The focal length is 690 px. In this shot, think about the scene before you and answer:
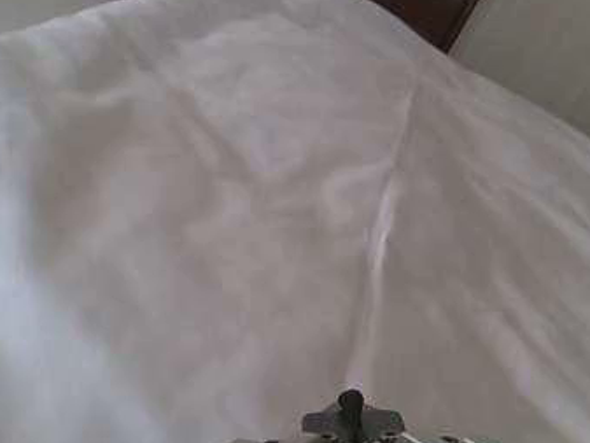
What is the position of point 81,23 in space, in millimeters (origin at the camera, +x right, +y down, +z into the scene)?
(-167, -155, 555)

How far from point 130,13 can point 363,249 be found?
1.192ft

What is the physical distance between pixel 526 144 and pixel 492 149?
0.350 feet

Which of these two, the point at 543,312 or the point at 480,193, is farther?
the point at 480,193

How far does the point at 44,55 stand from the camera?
1.490ft

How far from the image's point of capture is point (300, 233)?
0.390 m

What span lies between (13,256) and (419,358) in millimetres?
187

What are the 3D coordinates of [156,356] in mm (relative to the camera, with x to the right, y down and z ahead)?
(-51, 50, 255)

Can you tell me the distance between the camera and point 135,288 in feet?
0.931

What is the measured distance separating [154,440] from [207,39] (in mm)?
517

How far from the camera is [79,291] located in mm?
269

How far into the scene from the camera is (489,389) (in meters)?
0.349

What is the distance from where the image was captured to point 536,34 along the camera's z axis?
306.2 cm

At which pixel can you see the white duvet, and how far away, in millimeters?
(273, 186), 444 millimeters

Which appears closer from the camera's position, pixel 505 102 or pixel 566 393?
pixel 566 393

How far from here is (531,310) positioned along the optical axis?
0.465 metres

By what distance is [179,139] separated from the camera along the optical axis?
442 millimetres

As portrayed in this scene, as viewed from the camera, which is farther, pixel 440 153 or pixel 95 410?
pixel 440 153
